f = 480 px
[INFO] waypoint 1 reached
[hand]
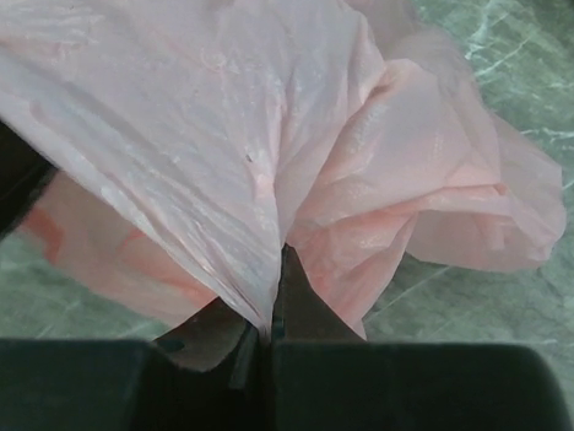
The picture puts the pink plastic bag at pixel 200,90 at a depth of 15 centimeters.
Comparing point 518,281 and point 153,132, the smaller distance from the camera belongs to point 153,132.
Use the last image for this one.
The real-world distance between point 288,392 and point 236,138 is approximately 12 centimeters.
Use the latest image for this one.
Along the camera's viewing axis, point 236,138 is 14 centimeters out.
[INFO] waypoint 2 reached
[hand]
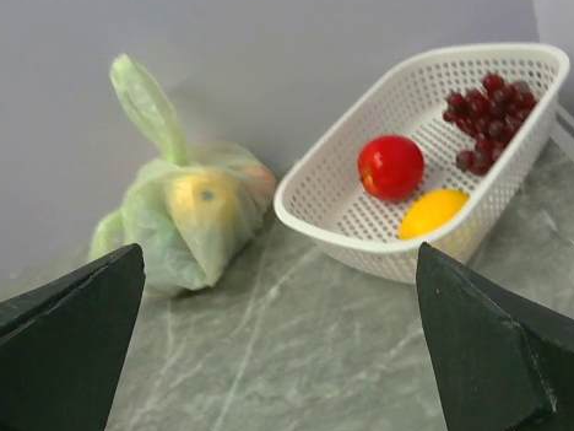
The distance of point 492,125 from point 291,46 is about 30 centimeters.
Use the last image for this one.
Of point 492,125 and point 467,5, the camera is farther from point 467,5.
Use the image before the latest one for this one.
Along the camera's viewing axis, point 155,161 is 13 centimeters out.
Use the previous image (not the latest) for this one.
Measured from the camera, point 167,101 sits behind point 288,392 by 12 centimeters.
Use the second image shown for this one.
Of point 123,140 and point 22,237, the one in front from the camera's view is point 123,140.
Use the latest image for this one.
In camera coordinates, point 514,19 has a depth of 65 centimeters.
